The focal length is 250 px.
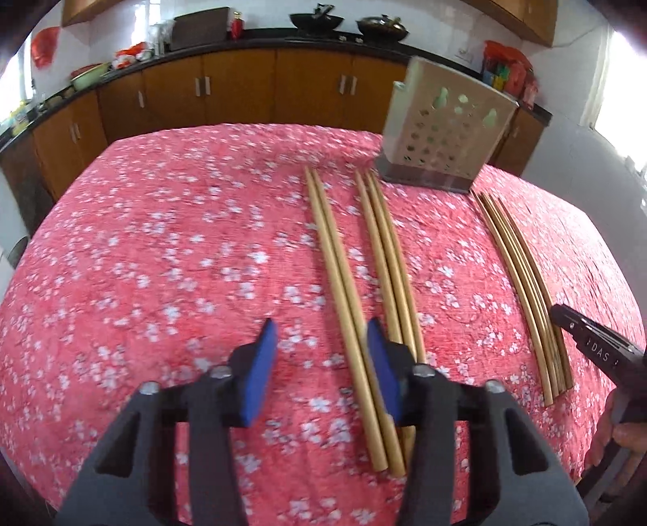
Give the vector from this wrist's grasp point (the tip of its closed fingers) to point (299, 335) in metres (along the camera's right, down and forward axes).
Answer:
(-0.013, 0.007, 0.012)

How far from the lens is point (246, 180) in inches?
9.15

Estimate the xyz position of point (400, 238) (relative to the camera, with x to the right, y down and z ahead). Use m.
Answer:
(0.066, -0.022, 0.205)

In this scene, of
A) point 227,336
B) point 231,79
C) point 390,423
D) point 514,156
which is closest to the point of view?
point 390,423

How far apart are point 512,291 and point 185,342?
26.8cm

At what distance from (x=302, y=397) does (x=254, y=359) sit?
5.2 cm

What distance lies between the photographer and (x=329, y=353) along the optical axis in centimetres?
13.7

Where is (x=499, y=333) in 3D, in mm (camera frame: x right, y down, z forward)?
(140, 54, 155)

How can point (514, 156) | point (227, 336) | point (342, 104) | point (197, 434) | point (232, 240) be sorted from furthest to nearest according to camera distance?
1. point (514, 156)
2. point (342, 104)
3. point (232, 240)
4. point (227, 336)
5. point (197, 434)

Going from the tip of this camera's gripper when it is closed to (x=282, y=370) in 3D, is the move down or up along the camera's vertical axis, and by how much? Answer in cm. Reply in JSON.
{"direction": "down", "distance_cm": 2.4}

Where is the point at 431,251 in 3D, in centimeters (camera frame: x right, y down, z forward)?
(9.3, -1.1, 19.9)

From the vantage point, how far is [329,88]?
1.049m

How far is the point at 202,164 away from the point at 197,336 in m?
0.205

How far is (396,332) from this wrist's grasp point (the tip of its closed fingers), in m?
0.048

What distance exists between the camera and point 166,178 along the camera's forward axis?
0.227 m

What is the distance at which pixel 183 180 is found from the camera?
0.225 meters

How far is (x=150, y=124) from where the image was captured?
1023 mm

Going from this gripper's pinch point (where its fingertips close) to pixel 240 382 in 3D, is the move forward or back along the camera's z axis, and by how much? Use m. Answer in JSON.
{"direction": "back", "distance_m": 0.058}

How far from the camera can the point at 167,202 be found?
0.661ft

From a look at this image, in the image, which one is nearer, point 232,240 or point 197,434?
point 197,434

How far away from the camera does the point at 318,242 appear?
19.0 cm

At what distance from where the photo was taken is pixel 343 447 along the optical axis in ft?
0.339

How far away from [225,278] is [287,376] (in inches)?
3.06

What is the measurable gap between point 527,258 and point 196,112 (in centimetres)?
149.6

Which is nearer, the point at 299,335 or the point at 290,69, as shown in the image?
the point at 299,335

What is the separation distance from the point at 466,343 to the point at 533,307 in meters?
0.101
